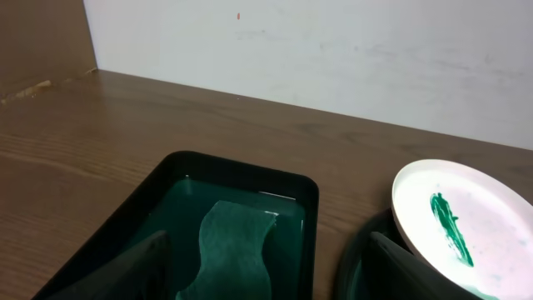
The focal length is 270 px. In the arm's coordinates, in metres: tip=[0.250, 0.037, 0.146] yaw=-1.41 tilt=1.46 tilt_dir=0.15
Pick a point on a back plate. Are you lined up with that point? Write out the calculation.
Back plate: pixel (466, 221)
Spot straight below the gripper: below the image
Offset right in the image ≈ 0.253 m
Offset up in the image ≈ 0.159 m
Image right, in the arm's axes = (cos(yaw), sin(yaw)) = (cos(-1.41), sin(-1.41)) = (0.160, -0.987)
Image up, in the arm's axes = (-sin(yaw), cos(yaw)) = (0.987, 0.160)
Move = offset right × image right + offset up × image up = 0.253 × (0.160, -0.987) + 0.159 × (0.987, 0.160) = (0.197, -0.224) m
New position = tip + move = (0.250, 0.037) + (0.197, -0.224) = (0.447, -0.187) m
Length of the move = √(0.197² + (-0.224)²) = 0.298 m
Lined up (within 0.02 m)? 0.298 ≥ 0.02, so no
